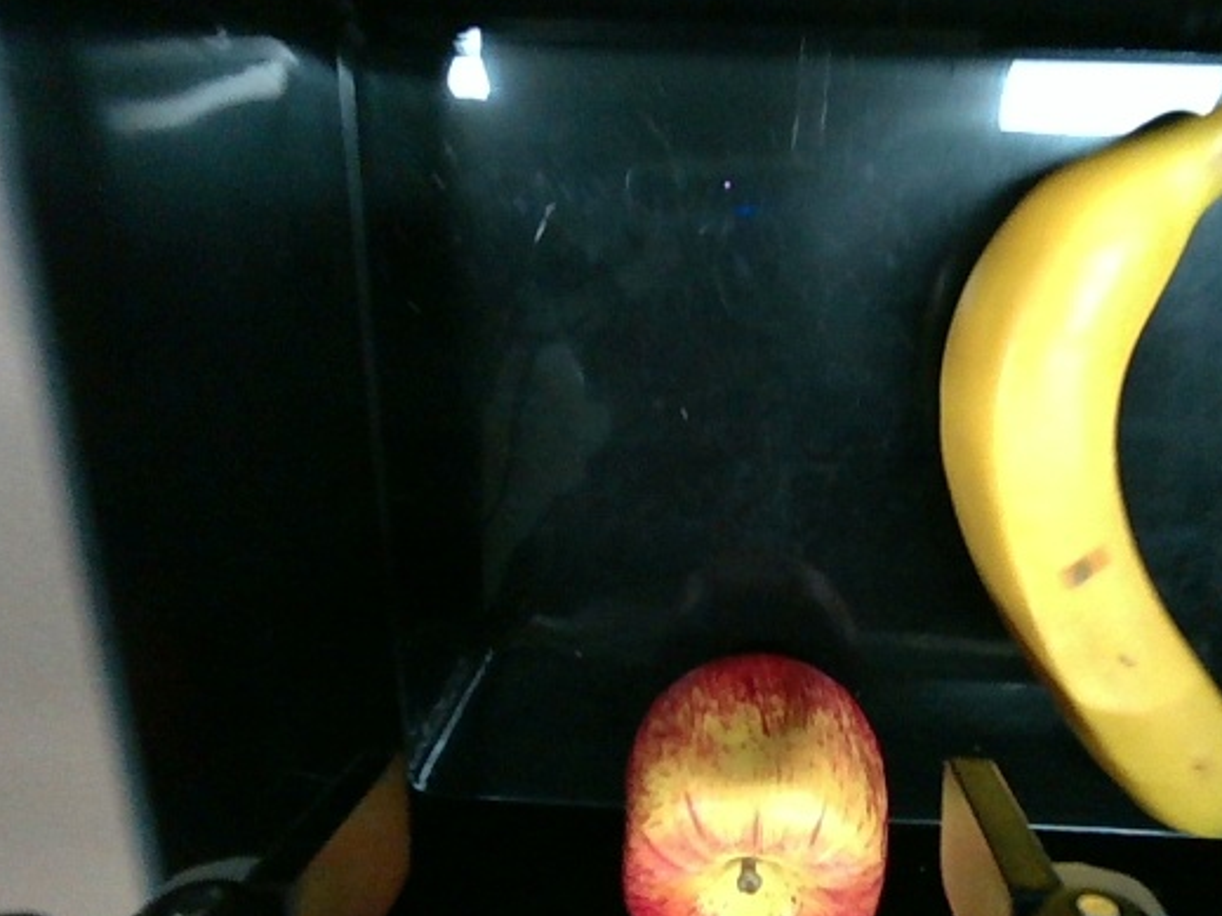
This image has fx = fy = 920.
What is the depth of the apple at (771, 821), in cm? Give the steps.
Physical span ≈ 6.3 cm
Endpoints: (627, 821), (886, 821)
Apparent span = 886 - 627 = 259 px
Depth = focal length × physical span / apparent span = 920 × 6.3 / 259 = 22.4 cm
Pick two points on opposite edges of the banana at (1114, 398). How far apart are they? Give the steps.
Physical span ≈ 15.0 cm
Endpoints: (1095, 758), (1128, 138)
Apparent span = √((1128 - 1095)² + (758 - 138)²) = 621 px
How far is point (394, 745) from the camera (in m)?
0.272
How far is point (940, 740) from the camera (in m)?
0.272
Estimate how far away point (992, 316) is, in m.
0.197
